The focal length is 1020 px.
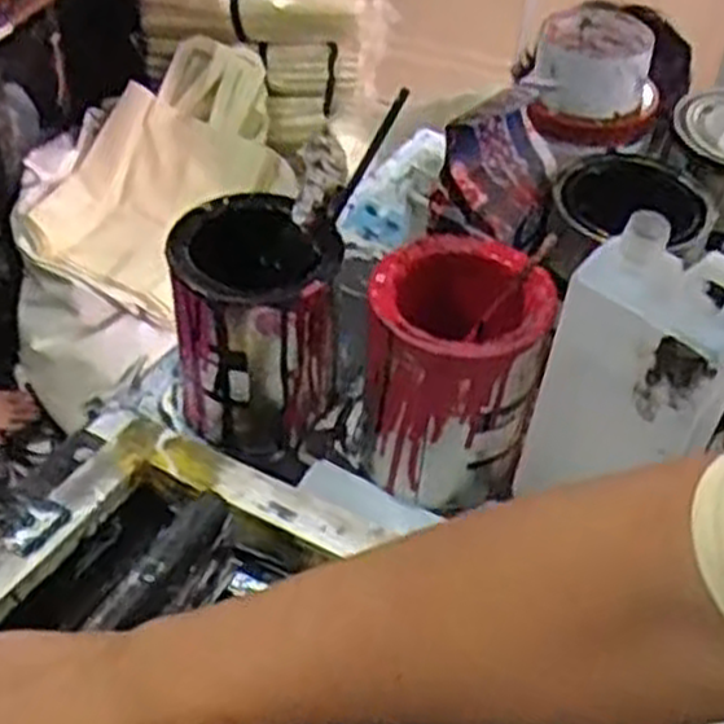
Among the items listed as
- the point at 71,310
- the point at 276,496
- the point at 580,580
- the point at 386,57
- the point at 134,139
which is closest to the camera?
the point at 580,580

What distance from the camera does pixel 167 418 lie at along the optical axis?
2.424 feet

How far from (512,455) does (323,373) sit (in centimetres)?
14.3

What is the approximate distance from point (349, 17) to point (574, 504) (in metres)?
1.709

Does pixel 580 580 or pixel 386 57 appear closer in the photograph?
pixel 580 580

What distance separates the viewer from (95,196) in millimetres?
1843

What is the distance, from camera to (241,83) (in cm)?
186.1

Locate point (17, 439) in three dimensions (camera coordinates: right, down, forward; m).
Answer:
(-0.600, 0.137, 1.803)

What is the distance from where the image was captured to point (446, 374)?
0.580 metres

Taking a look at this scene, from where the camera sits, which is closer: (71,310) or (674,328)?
(674,328)

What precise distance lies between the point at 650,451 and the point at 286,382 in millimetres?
237

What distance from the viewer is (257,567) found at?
2.026 ft

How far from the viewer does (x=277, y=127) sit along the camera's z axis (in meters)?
1.957

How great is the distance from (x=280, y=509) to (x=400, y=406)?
9.5 centimetres

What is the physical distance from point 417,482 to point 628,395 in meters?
0.158

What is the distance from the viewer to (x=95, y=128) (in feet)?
6.114

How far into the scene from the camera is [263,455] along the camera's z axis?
28.25 inches

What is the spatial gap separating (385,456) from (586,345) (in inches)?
6.21

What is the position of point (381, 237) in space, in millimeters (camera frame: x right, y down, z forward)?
(17, -108, 897)

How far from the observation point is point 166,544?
0.518m

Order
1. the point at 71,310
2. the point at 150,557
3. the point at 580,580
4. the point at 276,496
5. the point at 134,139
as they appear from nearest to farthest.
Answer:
the point at 580,580, the point at 150,557, the point at 276,496, the point at 71,310, the point at 134,139

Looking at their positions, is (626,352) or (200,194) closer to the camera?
(626,352)

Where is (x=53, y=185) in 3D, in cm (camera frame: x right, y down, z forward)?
(-53.1, -30.3, 180.8)
